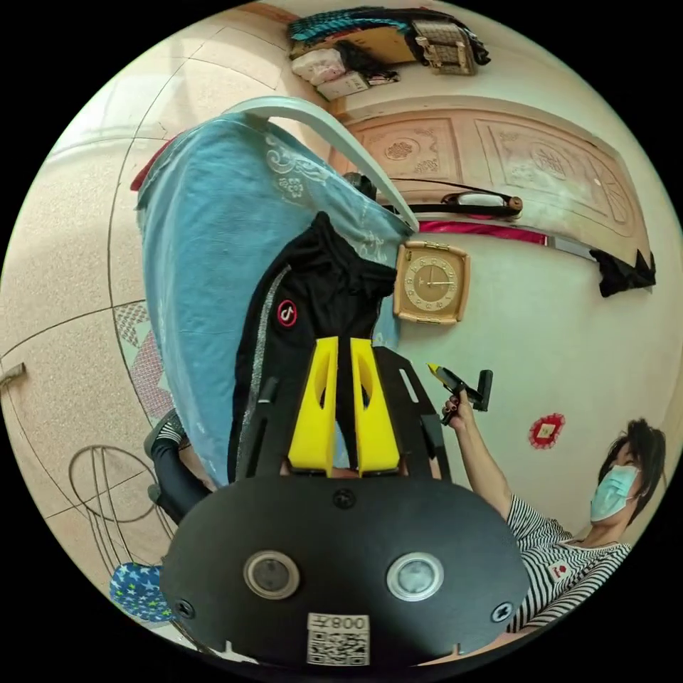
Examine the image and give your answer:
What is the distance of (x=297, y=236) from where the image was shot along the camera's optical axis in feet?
0.932

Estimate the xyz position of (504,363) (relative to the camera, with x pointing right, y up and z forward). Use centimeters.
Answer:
(70.1, -7.1, 71.1)

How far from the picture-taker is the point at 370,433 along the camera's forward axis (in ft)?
0.234

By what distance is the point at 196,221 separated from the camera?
0.499 feet

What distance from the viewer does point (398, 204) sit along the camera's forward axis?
44.7cm

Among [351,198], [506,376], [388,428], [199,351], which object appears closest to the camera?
[388,428]

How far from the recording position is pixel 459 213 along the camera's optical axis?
23.30 inches

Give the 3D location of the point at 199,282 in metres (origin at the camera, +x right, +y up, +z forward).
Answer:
(-0.159, 0.071, 0.179)

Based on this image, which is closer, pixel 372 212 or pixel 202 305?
pixel 202 305

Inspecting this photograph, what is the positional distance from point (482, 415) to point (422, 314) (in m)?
0.570

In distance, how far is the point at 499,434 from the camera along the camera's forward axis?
741 mm

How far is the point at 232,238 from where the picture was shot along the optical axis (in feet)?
0.640

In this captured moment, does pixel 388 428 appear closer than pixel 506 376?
Yes

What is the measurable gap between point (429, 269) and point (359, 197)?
43.8 cm

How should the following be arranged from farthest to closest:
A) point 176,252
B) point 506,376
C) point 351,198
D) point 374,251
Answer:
point 506,376 > point 374,251 > point 351,198 > point 176,252

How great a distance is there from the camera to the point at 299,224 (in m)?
0.283

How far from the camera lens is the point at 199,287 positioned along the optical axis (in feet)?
0.592

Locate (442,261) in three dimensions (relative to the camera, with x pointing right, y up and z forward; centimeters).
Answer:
(38.9, 34.2, 70.2)

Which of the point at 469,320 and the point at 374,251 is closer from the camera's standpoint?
the point at 374,251

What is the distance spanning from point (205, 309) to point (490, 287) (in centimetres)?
94.9

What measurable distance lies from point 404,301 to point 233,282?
683 millimetres

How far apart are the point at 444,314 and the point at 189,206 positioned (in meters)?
0.850

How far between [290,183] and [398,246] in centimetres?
55.9
